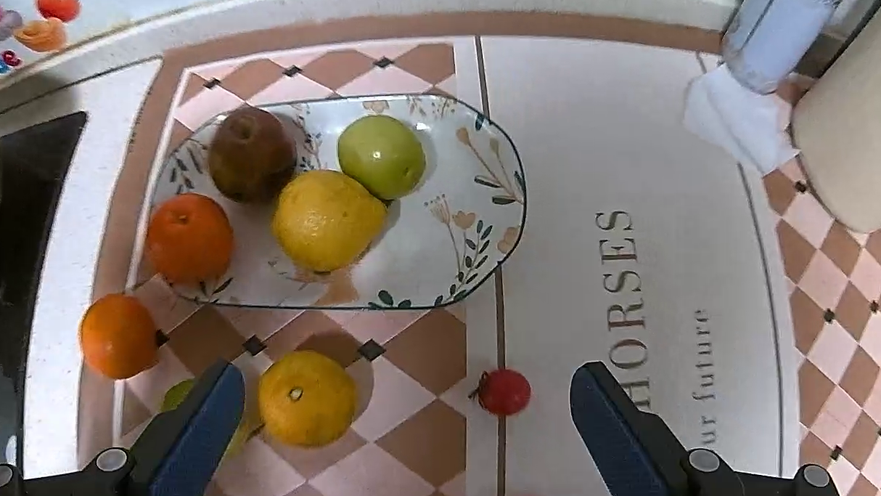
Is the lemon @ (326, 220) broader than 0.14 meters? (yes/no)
No

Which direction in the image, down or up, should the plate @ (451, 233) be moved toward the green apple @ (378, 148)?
Up

